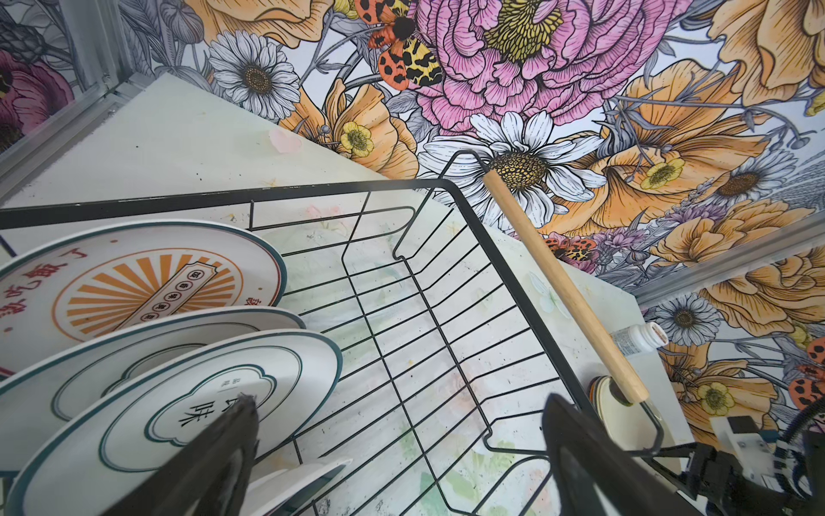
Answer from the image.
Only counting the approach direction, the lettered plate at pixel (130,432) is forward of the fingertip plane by 4.5 cm.
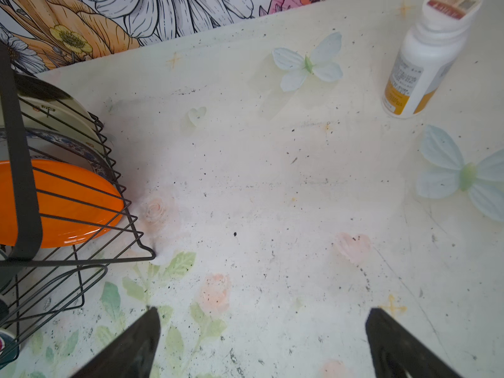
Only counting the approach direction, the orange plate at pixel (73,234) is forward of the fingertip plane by 18.6 cm.
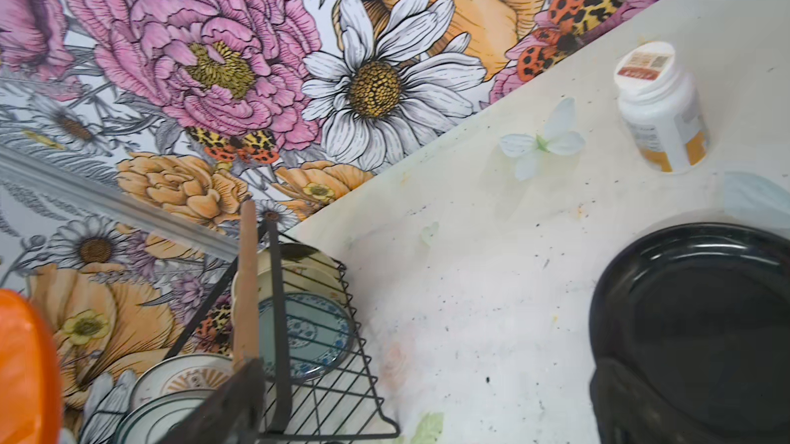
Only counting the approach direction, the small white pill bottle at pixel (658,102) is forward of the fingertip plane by 17.5 cm.
